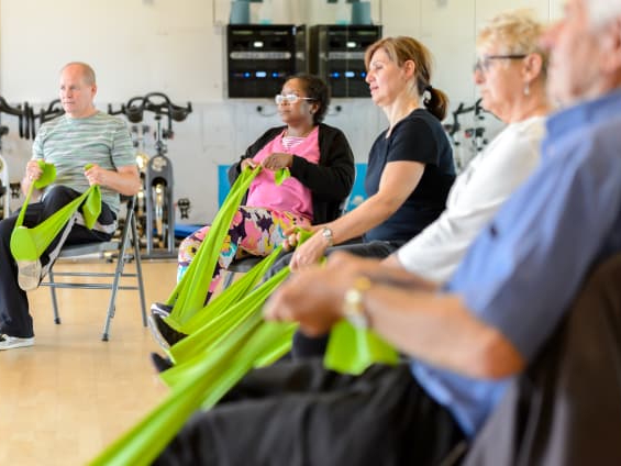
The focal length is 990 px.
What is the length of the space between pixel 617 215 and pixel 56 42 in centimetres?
865

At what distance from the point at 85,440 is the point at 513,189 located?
176 centimetres

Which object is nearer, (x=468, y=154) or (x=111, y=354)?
(x=111, y=354)

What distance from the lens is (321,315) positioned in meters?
1.29

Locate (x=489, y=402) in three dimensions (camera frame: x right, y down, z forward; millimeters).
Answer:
(239, 227, 1327)

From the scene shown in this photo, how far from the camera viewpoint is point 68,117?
4.76m

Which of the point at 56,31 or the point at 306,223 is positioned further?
the point at 56,31

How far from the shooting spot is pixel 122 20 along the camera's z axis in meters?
9.25

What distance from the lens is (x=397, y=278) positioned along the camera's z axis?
1394 mm

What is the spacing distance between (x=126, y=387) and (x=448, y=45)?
3.90 m

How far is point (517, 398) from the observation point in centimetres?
119

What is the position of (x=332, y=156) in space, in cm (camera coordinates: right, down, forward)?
(9, -31, 404)

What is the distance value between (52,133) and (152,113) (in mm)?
4525

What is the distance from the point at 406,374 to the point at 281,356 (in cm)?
75

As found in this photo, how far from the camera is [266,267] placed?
3.19m

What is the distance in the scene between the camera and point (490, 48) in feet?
6.59

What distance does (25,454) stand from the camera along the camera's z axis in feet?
9.48

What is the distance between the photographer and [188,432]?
57.4 inches

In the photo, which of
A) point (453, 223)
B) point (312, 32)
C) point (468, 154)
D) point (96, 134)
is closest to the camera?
point (453, 223)

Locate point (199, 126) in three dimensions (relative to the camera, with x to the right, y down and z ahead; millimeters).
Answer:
(-1049, -1002, 9349)

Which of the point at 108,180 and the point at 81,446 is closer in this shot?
the point at 81,446

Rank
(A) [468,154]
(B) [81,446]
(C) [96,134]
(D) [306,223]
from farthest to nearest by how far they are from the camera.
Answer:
(A) [468,154], (C) [96,134], (D) [306,223], (B) [81,446]

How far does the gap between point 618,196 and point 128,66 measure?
8.47 meters
